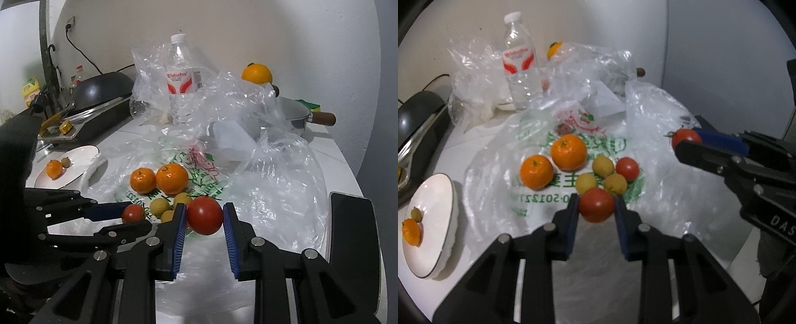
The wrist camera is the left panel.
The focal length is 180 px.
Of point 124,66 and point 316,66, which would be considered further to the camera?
point 124,66

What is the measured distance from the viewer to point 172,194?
24.0 centimetres

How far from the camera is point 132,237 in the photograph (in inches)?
5.55

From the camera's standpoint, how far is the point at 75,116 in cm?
45.4

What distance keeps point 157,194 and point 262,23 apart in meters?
0.602

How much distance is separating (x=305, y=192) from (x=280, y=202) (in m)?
0.038

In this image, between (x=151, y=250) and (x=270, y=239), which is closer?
(x=151, y=250)

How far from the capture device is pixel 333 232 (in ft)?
0.461

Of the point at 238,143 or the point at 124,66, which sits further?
the point at 124,66

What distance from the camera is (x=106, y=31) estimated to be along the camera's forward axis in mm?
603

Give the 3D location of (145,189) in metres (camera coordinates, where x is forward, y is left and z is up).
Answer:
(0.244, 0.077, -0.039)

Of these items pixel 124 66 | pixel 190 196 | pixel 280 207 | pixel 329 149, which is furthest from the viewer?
pixel 124 66

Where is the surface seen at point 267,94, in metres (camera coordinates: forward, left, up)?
(0.205, -0.088, 0.086)

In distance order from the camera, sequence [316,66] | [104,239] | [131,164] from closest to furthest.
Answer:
1. [104,239]
2. [131,164]
3. [316,66]

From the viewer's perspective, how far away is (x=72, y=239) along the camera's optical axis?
9.7 cm

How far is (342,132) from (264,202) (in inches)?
24.31

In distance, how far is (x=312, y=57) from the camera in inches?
16.83

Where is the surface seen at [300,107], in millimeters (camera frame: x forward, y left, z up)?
(314, -212, 113)

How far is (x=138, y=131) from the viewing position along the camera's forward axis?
479 mm

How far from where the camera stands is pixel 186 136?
0.245 meters

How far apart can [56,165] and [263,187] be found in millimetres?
409

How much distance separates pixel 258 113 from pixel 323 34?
51.5 centimetres

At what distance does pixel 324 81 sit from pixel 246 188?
0.551m
